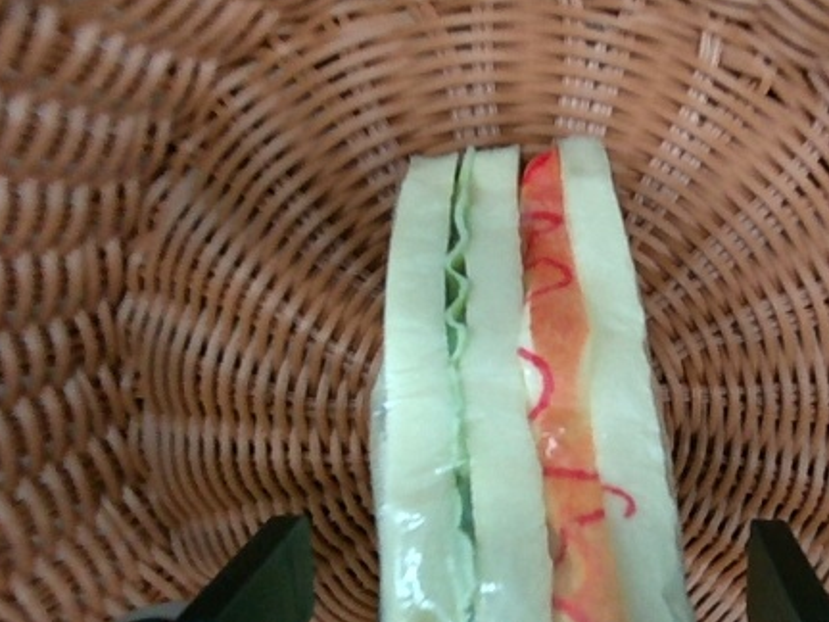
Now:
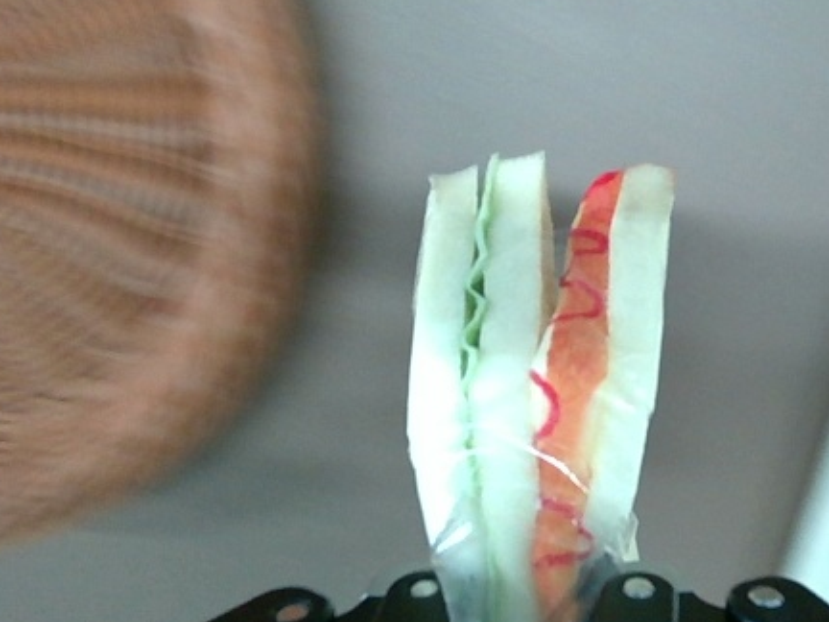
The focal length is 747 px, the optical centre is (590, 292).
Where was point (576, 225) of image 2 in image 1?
moved
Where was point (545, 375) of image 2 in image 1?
moved
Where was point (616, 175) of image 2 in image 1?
moved
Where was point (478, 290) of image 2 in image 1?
moved
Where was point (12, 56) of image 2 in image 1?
[698, 370]
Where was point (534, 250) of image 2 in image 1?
moved
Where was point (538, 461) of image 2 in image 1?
moved
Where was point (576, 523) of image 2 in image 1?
moved
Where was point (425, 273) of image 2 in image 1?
moved
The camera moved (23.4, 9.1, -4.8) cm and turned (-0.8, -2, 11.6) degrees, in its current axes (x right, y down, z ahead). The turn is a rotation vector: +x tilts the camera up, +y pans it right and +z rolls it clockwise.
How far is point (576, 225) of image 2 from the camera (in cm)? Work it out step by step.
In image 1: it moved, so can't triangulate
Depth by eye ≈ 15.4 cm
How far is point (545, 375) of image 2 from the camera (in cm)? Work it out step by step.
In image 1: it moved, so can't triangulate
Depth by eye ≈ 13.5 cm
